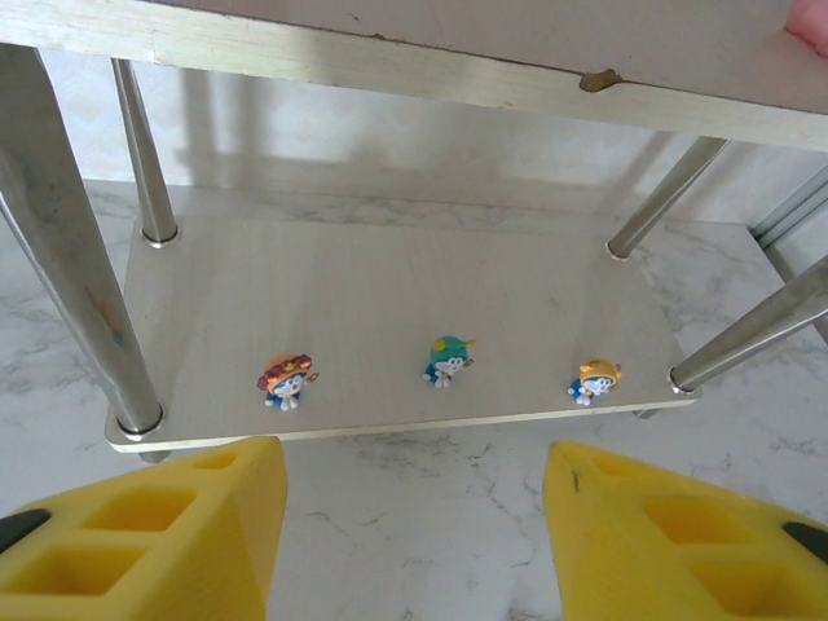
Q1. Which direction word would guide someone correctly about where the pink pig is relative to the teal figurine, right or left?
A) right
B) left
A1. A

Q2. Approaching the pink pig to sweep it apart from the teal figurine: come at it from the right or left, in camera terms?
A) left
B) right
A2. A

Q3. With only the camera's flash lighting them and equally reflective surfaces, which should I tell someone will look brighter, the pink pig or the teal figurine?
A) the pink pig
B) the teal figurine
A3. A

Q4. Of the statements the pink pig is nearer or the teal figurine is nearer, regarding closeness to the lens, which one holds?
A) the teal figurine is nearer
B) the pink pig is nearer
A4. B

